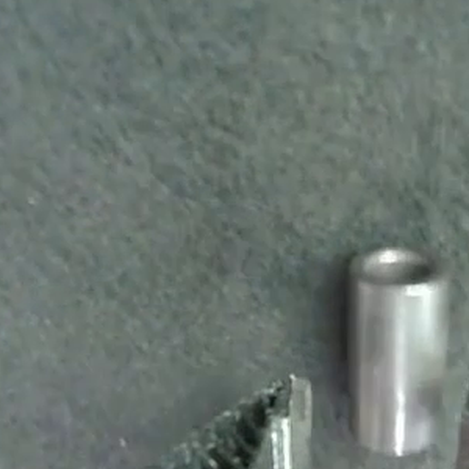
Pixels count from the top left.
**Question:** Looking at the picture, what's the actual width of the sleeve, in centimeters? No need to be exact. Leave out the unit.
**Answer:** 2

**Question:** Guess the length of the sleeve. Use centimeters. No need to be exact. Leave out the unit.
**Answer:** 4

